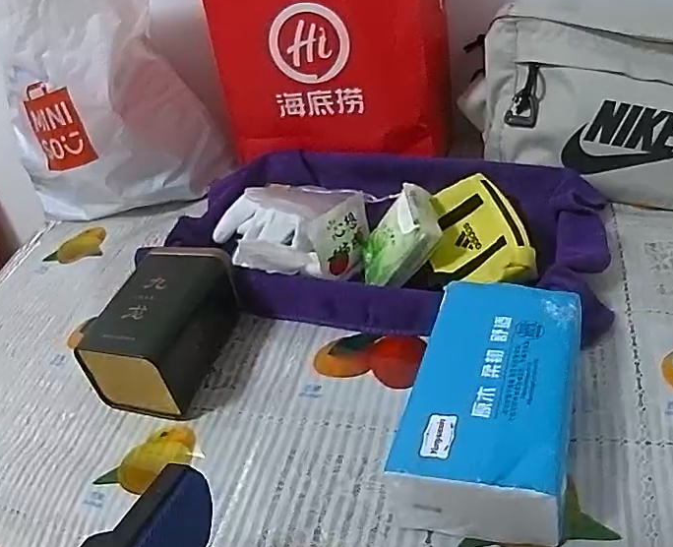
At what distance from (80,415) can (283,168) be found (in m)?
0.329

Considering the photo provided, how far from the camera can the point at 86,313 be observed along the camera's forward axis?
540 mm

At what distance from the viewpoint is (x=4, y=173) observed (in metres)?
0.903

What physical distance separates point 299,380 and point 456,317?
12.7 cm

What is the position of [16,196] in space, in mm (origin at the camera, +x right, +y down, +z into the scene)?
(-551, -132, 923)

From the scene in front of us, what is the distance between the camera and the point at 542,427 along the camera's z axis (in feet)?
0.921

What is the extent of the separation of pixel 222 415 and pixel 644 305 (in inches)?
12.64

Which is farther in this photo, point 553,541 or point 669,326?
point 669,326

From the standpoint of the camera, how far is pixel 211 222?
22.14 inches

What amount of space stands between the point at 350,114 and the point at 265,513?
1.318 feet

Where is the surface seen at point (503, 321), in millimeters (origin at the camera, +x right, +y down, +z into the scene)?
(98, 28, 348)

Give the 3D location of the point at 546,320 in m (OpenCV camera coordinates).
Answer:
(0.123, 0.028, 0.341)

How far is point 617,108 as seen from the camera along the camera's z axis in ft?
1.608

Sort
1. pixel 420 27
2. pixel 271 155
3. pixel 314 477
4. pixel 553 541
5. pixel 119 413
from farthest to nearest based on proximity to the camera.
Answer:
pixel 271 155
pixel 420 27
pixel 119 413
pixel 314 477
pixel 553 541

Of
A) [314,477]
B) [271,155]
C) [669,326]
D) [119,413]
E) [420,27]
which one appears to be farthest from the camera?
[271,155]

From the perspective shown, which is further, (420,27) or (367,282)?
(420,27)

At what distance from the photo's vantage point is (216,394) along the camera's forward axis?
1.407 feet

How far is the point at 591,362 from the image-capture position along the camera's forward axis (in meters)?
0.379

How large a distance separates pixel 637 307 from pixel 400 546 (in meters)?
0.254

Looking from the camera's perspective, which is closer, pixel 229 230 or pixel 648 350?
pixel 648 350

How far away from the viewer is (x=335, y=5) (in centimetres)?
53.6

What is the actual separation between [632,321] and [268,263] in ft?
0.921

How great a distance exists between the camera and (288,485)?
0.353 m
